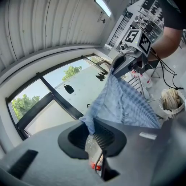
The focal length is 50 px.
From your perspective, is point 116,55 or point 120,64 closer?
point 120,64

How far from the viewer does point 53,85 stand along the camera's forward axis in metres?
0.97

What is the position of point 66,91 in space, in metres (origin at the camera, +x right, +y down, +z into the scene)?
(-0.530, -0.040, 1.043)

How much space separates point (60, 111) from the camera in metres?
0.85

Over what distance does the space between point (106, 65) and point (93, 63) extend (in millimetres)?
892

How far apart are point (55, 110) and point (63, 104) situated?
201 mm

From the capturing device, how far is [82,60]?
186.4cm

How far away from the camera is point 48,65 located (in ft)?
3.21

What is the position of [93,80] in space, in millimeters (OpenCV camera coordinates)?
(28, -351, 1507)

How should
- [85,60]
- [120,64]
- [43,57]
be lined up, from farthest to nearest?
[85,60]
[43,57]
[120,64]

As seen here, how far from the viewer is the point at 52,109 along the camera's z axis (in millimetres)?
795

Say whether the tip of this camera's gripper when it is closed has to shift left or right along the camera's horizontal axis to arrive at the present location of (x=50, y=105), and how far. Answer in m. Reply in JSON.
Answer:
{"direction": "left", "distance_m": 0.752}

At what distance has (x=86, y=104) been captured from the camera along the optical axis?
1072mm

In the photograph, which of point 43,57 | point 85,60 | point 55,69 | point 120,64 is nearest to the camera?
point 120,64

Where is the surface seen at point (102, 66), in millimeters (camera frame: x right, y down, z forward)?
(400, -1087, 2163)

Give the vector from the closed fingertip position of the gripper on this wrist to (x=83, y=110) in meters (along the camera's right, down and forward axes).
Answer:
(-0.168, 0.274, 0.878)

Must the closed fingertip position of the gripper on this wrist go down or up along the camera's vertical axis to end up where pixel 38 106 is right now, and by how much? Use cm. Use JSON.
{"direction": "down", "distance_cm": 17.7}

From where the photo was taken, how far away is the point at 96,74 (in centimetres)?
168.7

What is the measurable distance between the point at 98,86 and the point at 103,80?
39.3cm

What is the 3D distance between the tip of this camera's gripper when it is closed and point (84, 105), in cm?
96.3

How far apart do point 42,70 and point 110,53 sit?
2.61 metres

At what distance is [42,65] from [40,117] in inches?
42.66

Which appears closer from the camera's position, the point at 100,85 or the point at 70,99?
the point at 70,99

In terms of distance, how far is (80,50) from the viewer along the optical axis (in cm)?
156.7

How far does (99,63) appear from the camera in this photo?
6.991ft

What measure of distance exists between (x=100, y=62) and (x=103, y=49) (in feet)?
5.92

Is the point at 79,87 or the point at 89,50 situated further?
the point at 89,50
